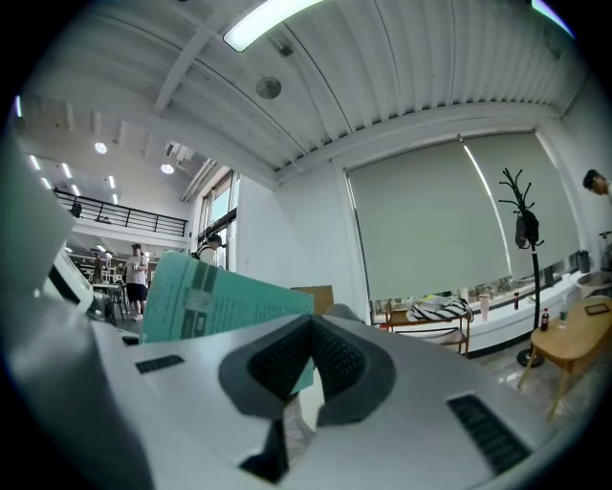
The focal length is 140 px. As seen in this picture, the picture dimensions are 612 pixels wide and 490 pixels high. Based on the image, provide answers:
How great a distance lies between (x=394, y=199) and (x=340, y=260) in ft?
3.353

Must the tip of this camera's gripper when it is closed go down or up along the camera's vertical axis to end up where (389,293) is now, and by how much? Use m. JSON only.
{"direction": "down", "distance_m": 0.493}

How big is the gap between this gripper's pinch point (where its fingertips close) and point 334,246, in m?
1.649

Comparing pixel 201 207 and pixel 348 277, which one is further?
pixel 201 207

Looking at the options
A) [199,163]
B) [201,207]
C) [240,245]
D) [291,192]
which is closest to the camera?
[291,192]

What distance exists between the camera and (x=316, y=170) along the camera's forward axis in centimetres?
201.5

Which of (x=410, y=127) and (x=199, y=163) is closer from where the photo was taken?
(x=410, y=127)

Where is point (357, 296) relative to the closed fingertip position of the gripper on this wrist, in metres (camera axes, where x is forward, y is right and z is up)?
(1.385, 0.519, -0.491)

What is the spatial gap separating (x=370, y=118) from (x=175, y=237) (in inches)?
279.71

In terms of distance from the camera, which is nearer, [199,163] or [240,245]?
[240,245]

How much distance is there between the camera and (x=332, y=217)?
179.3 centimetres

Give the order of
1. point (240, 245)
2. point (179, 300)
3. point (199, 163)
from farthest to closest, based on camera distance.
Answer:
point (199, 163), point (240, 245), point (179, 300)

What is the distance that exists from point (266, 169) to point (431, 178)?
93.15 inches

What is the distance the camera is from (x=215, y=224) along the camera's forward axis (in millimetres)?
4105

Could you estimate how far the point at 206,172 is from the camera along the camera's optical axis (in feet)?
14.273

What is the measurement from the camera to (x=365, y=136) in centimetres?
157.1

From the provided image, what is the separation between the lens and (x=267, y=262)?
89.84 inches

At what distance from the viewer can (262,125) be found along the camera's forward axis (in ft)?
4.725

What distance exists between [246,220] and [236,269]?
1017 millimetres

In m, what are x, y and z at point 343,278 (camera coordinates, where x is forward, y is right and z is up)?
(1.618, 0.385, -0.364)

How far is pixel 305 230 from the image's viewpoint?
6.479 ft

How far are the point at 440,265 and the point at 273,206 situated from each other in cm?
252.4

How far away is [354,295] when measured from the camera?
59.49 inches

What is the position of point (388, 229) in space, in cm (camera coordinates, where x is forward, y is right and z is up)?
(161.8, 94.9, 20.9)

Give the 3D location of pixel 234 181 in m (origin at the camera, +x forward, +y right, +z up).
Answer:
(3.869, -2.289, 1.974)

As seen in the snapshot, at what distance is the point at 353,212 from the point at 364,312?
1195 mm

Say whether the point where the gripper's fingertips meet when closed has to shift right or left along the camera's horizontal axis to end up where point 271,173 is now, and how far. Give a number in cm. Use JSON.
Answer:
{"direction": "left", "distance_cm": 64.6}
